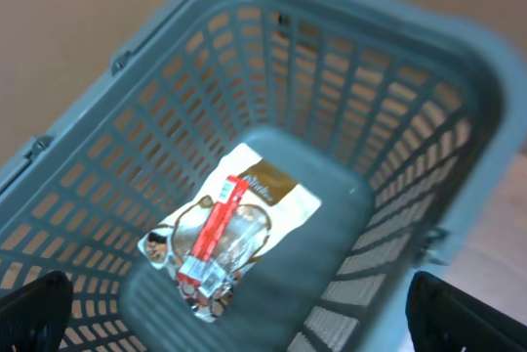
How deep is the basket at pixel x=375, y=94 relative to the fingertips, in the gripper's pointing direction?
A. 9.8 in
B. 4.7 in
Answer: A. 9.8 in
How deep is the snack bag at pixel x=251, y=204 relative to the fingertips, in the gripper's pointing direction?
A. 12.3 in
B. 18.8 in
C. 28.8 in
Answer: A. 12.3 in
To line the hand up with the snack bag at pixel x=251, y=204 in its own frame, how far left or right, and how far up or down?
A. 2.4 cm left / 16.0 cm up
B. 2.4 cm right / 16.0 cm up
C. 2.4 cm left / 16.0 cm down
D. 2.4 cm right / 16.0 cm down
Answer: D. 2.4 cm right / 16.0 cm down
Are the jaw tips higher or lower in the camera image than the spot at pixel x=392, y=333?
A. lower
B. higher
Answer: B. higher
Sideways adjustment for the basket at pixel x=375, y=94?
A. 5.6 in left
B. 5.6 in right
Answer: B. 5.6 in right
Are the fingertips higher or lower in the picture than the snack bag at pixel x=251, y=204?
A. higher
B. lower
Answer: B. lower
